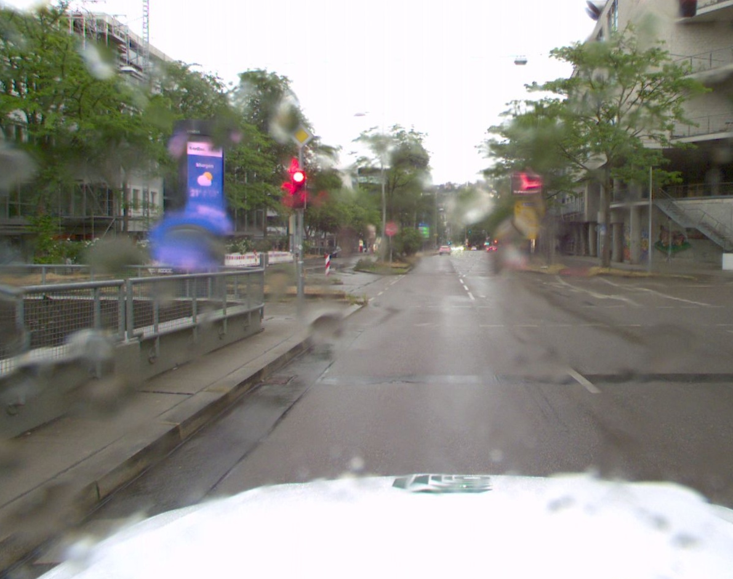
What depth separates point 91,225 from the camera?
4317 cm

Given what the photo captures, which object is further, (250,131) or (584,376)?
(250,131)

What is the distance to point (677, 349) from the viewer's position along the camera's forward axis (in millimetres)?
8817

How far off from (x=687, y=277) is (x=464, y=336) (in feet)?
78.3

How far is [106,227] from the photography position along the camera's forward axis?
148 feet

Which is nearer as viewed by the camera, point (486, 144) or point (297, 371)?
point (297, 371)

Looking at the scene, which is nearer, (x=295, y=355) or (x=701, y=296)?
(x=295, y=355)

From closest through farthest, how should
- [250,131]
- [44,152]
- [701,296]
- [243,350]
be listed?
[243,350], [701,296], [44,152], [250,131]

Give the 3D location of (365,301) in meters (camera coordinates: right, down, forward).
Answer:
(0.08, 0.32, 17.29)

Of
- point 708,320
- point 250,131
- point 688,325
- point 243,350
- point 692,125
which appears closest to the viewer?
point 243,350

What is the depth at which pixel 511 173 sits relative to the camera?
39885mm

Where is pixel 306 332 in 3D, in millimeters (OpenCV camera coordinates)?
(-970, 718, 10572)

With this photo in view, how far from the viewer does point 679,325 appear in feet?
37.5

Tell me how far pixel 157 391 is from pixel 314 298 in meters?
11.1

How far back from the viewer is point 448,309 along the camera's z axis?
15.7m

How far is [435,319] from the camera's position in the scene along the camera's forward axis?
1343cm

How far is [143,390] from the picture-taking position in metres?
6.45

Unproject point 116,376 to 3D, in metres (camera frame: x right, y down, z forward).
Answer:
(-2.40, 0.82, 6.25)

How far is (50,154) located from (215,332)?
86.6 ft

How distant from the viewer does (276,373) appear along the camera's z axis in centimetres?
792

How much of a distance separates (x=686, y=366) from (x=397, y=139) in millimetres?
41794

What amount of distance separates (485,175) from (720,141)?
16.2 metres

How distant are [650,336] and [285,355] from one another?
627 cm
